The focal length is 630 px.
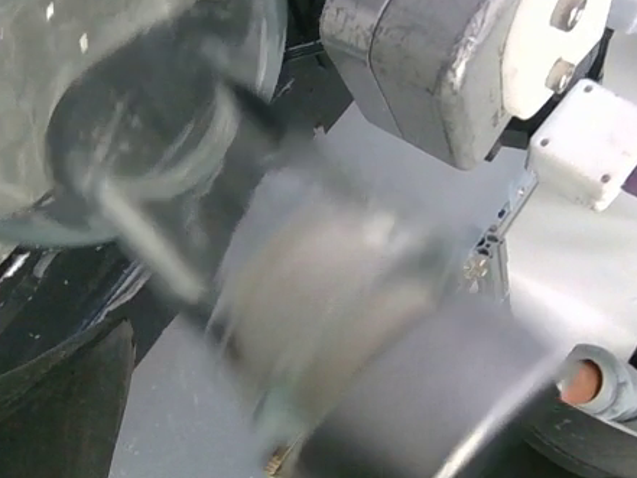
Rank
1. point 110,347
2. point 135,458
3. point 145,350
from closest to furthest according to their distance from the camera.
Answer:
point 110,347
point 145,350
point 135,458

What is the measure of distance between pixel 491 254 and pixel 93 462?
0.712 metres

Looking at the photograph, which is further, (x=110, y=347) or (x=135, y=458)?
(x=135, y=458)

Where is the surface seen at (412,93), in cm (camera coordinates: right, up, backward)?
(1.3, 2.1, -9.1)

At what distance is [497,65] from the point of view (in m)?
0.090

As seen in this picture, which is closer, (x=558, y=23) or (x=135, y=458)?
(x=558, y=23)

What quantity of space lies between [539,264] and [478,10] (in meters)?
1.903

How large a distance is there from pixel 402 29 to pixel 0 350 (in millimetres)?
286

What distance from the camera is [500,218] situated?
804mm

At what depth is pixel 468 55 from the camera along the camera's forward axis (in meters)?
0.082

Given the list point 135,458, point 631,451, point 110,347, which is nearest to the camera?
point 631,451

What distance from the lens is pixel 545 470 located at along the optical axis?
0.246 ft

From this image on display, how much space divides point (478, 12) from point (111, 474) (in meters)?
0.412

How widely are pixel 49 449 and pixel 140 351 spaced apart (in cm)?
28.9

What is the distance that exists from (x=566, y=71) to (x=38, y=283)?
0.891 ft

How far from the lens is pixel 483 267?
31.30 inches

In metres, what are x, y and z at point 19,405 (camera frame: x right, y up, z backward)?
(-0.044, -0.025, -0.090)

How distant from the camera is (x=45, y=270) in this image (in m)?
0.303

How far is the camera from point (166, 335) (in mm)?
390

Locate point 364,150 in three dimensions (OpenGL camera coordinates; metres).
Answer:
(0.035, 0.066, -0.477)

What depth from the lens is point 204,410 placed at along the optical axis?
46.0cm

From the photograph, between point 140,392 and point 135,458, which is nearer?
point 140,392

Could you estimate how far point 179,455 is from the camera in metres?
0.463
